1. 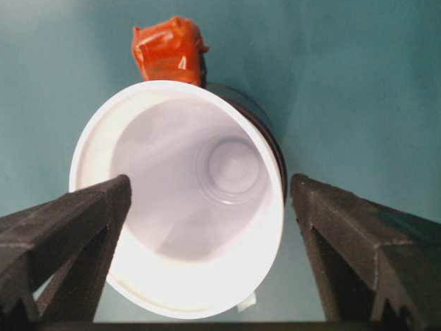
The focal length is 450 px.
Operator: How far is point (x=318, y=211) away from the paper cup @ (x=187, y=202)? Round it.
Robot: It comes to 12 centimetres.
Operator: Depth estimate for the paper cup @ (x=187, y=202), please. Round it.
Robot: Around 21 centimetres.
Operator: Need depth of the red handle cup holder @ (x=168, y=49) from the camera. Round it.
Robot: It's 16 centimetres away.
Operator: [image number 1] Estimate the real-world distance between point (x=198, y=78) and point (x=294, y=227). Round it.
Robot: Best guess: 11 centimetres.
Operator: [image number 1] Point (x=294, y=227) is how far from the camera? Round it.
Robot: Estimated at 24 centimetres.
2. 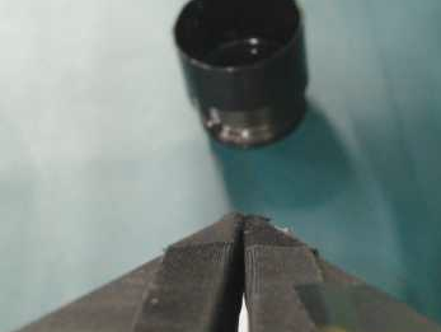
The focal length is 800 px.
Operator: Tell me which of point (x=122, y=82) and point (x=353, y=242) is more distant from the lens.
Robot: I'd go with point (x=122, y=82).
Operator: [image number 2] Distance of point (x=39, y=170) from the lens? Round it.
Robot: Somewhere near 48 centimetres.
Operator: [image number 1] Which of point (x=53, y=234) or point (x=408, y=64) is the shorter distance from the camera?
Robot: Point (x=53, y=234) is in front.
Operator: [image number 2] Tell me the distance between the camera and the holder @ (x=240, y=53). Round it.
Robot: The holder @ (x=240, y=53) sits about 49 centimetres away.
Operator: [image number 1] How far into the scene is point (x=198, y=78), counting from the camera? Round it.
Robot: Depth: 16 centimetres.
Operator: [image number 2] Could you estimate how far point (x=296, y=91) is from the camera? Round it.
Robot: 44 centimetres from the camera.
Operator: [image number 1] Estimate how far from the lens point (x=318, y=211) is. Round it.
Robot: Estimated at 10 centimetres.
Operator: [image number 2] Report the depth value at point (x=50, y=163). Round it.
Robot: Somewhere near 48 centimetres.
